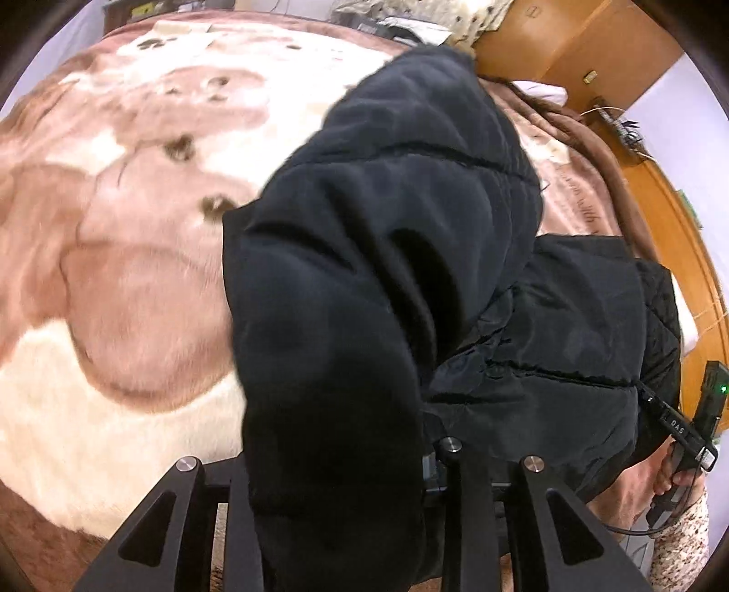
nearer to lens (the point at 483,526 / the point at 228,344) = point at 483,526
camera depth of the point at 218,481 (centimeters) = 6.2
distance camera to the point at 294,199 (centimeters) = 9.1
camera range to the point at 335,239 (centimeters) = 9.1
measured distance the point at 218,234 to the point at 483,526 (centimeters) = 23.4
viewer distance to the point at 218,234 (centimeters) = 19.5
